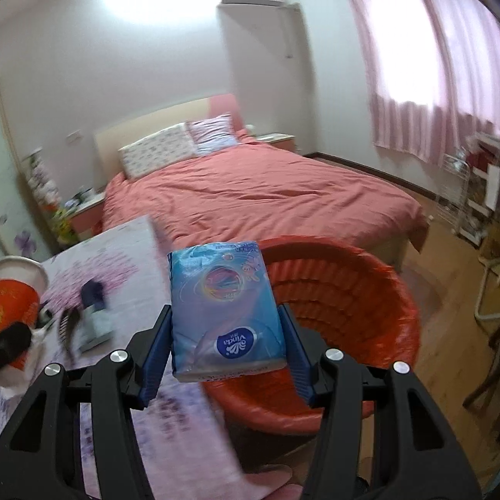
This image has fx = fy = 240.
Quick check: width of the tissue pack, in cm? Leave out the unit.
4.5
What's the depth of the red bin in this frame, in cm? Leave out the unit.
28.7
